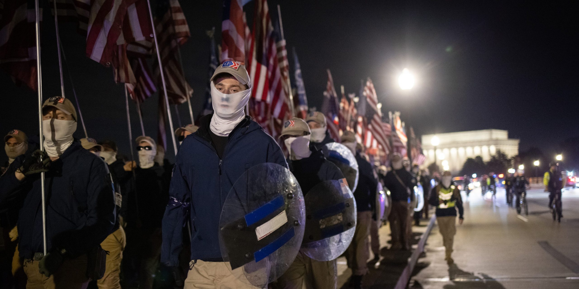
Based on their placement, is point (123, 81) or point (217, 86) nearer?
point (217, 86)

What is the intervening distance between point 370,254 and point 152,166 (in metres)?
5.72

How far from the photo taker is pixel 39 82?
3619 millimetres

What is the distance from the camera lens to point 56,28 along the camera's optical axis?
18.6ft

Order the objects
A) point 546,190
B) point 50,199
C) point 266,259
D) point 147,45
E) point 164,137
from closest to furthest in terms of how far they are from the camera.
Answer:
point 266,259
point 50,199
point 147,45
point 164,137
point 546,190

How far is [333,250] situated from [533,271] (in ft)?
17.2

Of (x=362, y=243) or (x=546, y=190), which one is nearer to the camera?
(x=362, y=243)

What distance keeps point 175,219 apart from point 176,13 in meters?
6.65

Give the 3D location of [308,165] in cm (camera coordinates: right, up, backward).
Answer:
(19, -21, -493)

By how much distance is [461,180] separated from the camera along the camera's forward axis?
186 ft

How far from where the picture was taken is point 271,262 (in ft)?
9.61

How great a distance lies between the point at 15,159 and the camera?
388 cm

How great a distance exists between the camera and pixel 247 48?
1027 centimetres

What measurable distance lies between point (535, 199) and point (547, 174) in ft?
41.5

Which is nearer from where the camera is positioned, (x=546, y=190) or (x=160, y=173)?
(x=160, y=173)

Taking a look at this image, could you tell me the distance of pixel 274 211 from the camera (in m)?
2.91

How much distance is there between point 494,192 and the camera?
35406mm

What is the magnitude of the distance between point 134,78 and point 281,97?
474 cm

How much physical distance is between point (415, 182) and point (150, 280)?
8.30m

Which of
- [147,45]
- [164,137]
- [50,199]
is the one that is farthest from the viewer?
[164,137]

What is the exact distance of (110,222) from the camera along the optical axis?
3533 millimetres

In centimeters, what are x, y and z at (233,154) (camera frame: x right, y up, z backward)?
(-34, -6, -300)

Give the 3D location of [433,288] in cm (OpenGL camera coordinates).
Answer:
(223, -224, -752)
